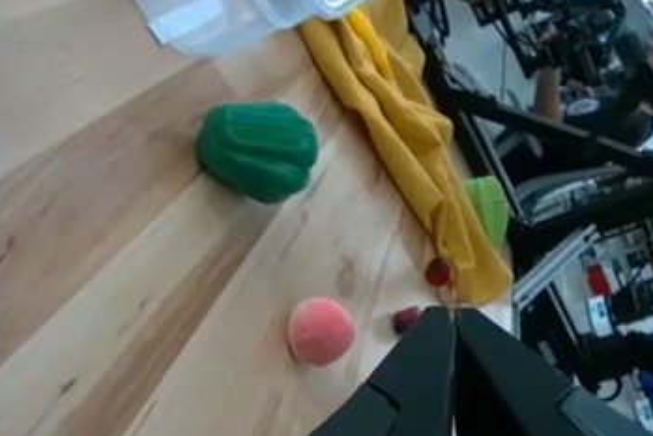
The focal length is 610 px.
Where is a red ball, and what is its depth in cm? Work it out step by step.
Location: (320, 328)
Opposite edges: (287, 332), (354, 332)
Span in pixels = 354 - 287 = 67 px
Actual span ≈ 3.4 cm
Depth = focal length * actual span / span in pixels = 610 * 3.4 / 67 = 31.0 cm
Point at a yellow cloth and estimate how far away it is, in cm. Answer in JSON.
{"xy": [367, 53], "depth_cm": 49.8}
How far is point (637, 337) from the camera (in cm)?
89.7
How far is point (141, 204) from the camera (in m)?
0.245
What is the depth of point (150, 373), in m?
0.222
